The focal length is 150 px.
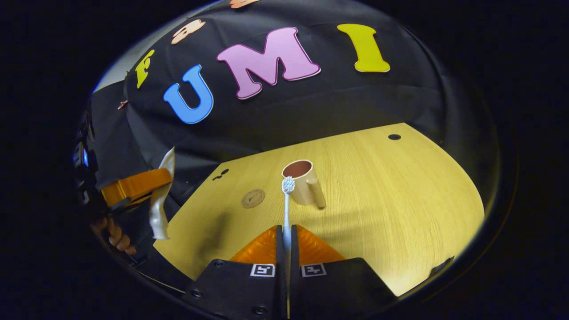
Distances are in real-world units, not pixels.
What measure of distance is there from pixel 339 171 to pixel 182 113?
79.7 centimetres

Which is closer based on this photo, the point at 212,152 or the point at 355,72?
the point at 355,72

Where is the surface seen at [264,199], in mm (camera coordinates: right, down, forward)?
(-61, 117, 402)

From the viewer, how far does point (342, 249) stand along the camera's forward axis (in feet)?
0.620

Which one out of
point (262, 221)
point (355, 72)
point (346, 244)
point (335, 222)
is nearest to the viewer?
point (346, 244)

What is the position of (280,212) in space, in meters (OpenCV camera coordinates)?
(-0.012, 0.134, 0.335)

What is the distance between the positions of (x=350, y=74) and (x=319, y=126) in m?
0.296

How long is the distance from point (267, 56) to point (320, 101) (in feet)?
0.973

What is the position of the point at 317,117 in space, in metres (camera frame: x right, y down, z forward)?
(0.133, -0.221, 0.557)

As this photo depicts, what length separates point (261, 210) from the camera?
365 millimetres

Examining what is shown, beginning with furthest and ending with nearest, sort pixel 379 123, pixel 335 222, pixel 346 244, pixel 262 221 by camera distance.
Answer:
pixel 379 123, pixel 262 221, pixel 335 222, pixel 346 244

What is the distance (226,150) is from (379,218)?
0.779 metres

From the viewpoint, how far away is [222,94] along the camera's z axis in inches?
20.12

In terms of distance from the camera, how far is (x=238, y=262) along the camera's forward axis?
0.066 meters

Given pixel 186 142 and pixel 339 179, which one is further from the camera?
pixel 186 142

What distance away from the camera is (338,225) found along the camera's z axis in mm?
238

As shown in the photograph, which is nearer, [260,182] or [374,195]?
[374,195]

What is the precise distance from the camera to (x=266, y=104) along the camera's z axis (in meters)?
0.540

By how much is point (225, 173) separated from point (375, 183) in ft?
2.227

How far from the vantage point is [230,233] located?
31.6 cm

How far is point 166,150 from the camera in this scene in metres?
0.733

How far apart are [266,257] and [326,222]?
0.209 metres

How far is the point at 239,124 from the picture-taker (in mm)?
622
